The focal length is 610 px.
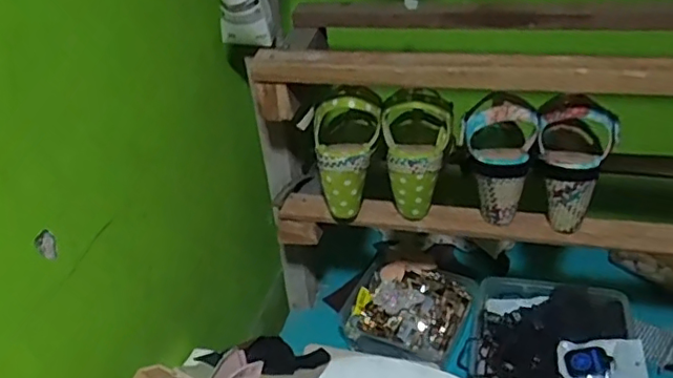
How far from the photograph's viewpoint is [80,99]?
0.520m

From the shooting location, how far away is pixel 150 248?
640 millimetres

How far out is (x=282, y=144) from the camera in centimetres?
81.2

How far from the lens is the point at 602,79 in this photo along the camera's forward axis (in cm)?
60.7

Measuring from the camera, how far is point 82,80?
0.517m

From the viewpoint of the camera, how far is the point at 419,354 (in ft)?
2.680

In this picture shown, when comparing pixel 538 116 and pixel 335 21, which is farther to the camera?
pixel 335 21

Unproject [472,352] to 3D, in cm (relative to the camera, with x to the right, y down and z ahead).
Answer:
(17.8, 21.2, 80.0)

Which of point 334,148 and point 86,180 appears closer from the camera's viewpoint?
point 86,180

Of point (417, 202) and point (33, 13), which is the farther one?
point (417, 202)

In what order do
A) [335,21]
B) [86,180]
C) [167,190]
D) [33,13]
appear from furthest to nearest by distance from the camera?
[335,21] → [167,190] → [86,180] → [33,13]

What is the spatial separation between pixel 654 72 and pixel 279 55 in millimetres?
382

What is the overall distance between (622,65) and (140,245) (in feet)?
1.662

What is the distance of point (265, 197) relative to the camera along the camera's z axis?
89.8 centimetres

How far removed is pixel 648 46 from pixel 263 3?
472 mm

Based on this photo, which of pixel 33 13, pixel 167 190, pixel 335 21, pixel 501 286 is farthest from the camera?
pixel 501 286

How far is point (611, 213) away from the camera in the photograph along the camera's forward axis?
1.023 m

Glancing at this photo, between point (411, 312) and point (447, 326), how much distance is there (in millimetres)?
53

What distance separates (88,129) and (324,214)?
320 mm

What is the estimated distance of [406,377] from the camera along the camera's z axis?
0.546m

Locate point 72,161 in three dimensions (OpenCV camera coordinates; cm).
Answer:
(-21.6, -2.3, 50.2)

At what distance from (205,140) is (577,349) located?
53.7 cm

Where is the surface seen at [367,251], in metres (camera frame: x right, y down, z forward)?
(0.056, 0.112, 1.100)
